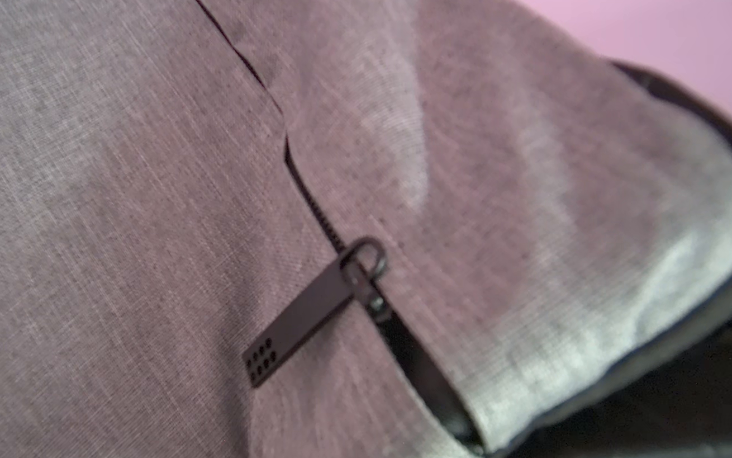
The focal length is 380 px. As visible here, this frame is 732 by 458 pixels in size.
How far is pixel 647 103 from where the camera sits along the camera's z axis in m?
0.068

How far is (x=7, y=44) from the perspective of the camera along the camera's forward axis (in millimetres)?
90

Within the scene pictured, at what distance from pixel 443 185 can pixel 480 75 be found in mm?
21

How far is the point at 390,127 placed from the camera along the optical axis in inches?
3.11

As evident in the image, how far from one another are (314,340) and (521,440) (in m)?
0.045

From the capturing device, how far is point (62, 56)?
9.4 cm

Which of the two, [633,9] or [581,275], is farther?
[633,9]

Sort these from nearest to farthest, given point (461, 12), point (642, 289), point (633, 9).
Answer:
1. point (642, 289)
2. point (461, 12)
3. point (633, 9)

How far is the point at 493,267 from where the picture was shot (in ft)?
0.219

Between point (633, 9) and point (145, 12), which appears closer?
point (145, 12)

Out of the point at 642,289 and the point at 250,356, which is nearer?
the point at 642,289

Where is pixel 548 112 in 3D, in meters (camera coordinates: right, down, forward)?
(0.029, -0.017, 0.072)

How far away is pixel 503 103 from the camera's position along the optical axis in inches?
2.93

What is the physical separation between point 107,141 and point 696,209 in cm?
11.8

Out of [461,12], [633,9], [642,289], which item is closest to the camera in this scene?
[642,289]

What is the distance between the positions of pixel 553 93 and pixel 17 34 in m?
0.130

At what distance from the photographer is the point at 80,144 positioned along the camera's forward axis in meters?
0.089

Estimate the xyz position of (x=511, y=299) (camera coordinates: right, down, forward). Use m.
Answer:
(0.023, 0.011, 0.065)

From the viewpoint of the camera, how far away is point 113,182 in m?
0.089

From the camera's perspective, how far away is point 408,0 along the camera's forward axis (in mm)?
90

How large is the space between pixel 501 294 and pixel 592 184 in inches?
0.79

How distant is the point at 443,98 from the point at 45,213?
0.096 m

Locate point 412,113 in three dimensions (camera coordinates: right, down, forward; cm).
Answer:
(0.8, -2.1, 8.0)
